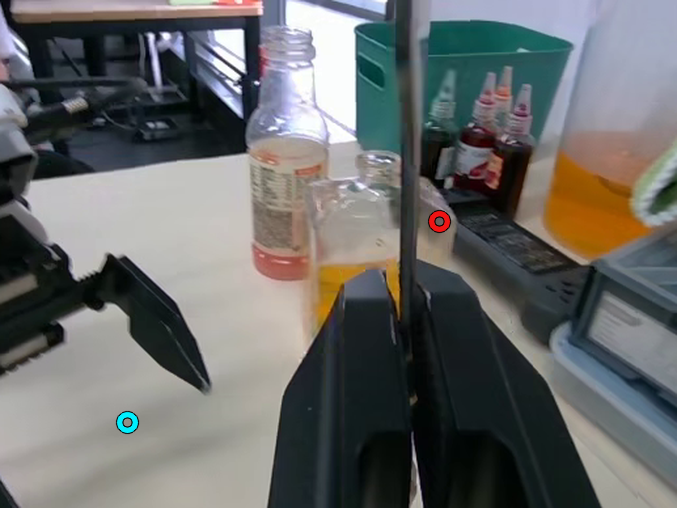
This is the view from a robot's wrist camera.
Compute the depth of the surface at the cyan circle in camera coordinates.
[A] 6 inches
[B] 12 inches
B
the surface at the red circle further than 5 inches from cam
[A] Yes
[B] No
A
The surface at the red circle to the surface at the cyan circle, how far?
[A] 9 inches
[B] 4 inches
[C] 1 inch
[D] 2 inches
A
